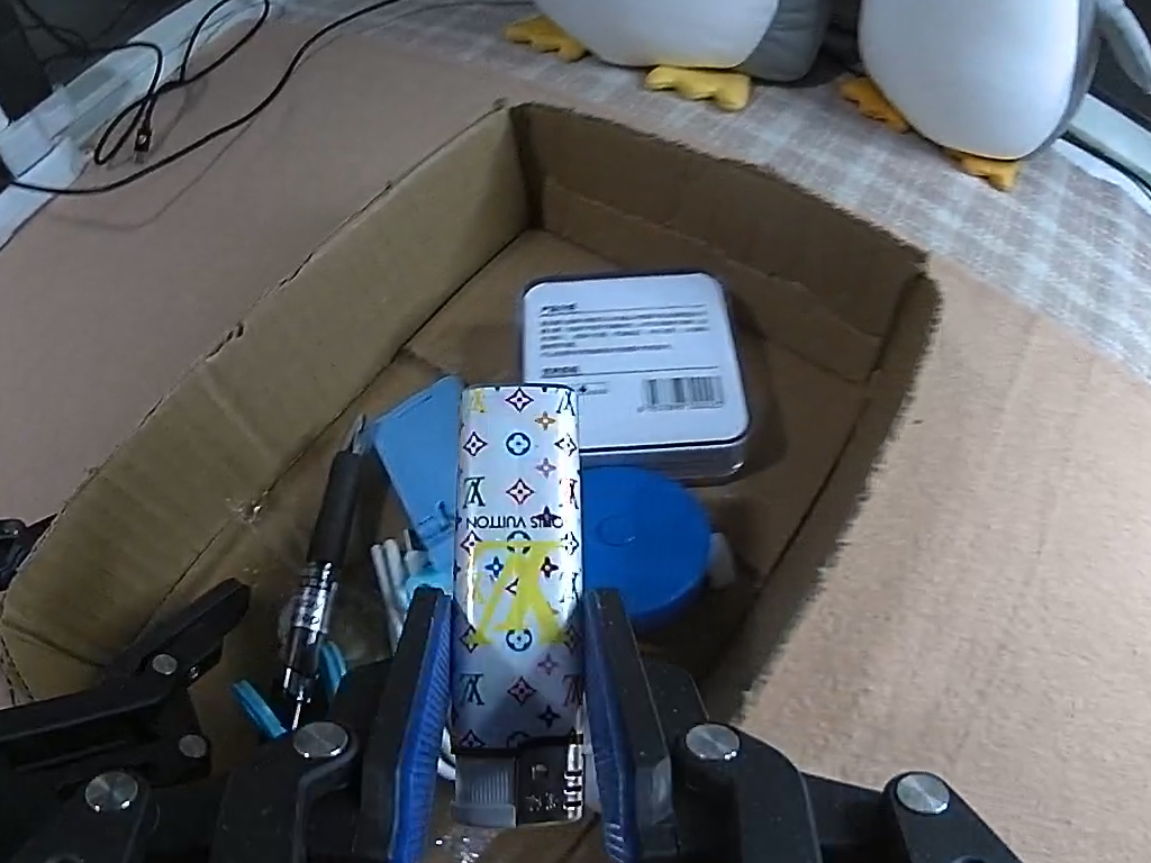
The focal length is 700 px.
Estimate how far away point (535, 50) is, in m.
0.371
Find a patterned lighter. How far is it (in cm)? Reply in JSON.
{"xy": [514, 678], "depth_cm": 11.0}
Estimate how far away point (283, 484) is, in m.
0.235
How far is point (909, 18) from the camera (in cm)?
24.3
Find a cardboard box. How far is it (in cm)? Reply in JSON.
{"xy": [408, 297], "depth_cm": 24.8}
